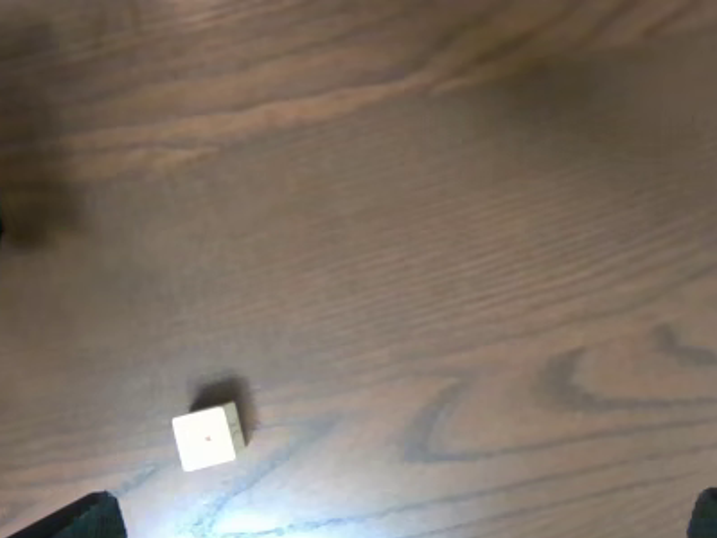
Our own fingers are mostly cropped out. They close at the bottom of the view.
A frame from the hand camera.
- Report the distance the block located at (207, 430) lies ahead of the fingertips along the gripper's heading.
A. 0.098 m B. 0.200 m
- B.
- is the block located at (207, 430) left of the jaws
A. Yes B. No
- A.
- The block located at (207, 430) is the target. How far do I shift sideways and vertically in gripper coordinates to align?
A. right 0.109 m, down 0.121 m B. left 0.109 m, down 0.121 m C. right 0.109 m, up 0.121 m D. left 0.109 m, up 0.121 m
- B.
